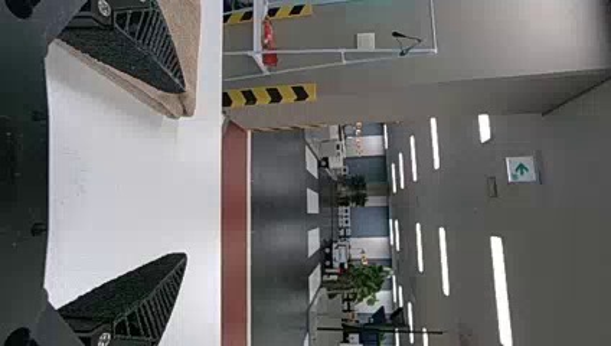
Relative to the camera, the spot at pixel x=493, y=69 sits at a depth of 200 cm.
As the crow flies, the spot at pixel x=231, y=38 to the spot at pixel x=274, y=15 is 36 cm.
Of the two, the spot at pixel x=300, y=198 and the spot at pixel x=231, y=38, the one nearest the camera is the spot at pixel x=231, y=38.
